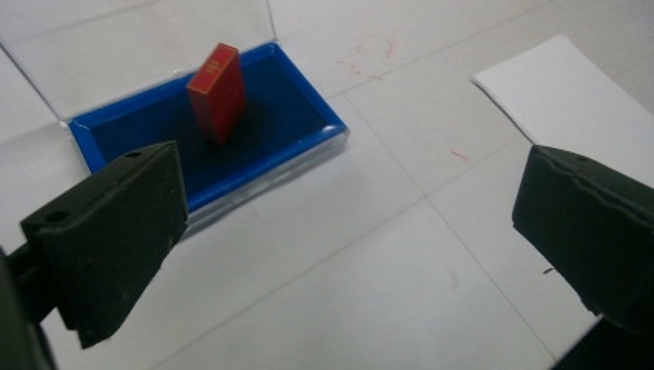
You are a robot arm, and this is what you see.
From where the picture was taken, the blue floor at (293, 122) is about 20.0 centimeters away.
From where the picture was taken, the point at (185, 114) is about 19.5 centimeters away.
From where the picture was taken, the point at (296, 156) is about 19.1 centimeters away.
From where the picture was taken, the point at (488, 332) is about 17.3 centimeters away.
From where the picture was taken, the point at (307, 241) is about 18.4 centimeters away.
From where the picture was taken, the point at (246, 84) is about 21.0 centimeters away.
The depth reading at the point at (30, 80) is 20.9 centimeters.
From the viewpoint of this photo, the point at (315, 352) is 16.0 centimeters away.
